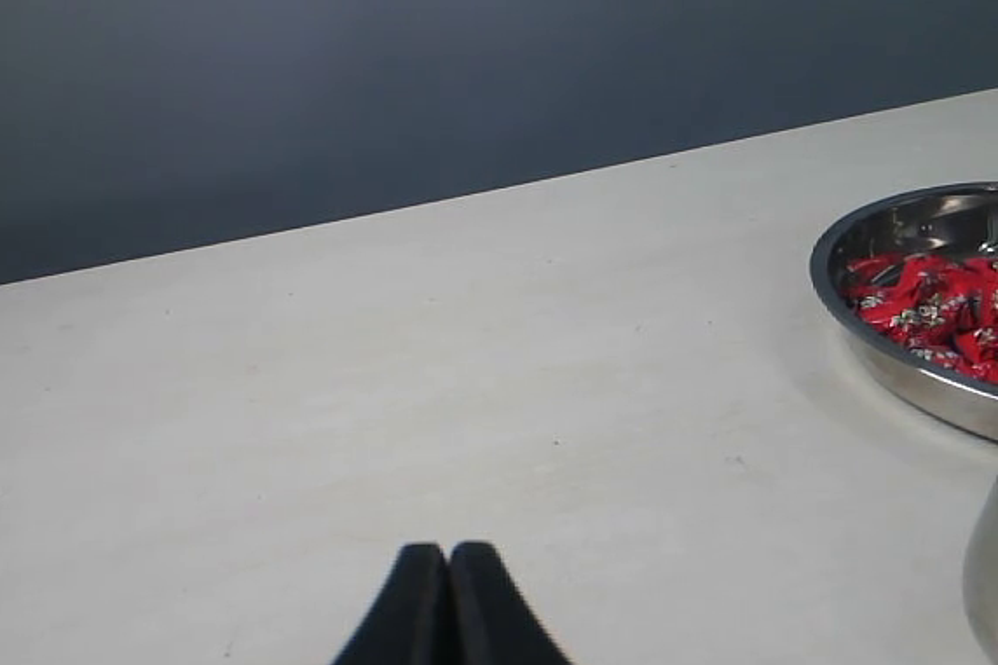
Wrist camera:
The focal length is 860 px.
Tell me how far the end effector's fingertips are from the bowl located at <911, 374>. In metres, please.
0.350 meters
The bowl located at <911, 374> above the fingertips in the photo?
yes
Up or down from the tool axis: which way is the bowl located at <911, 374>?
down
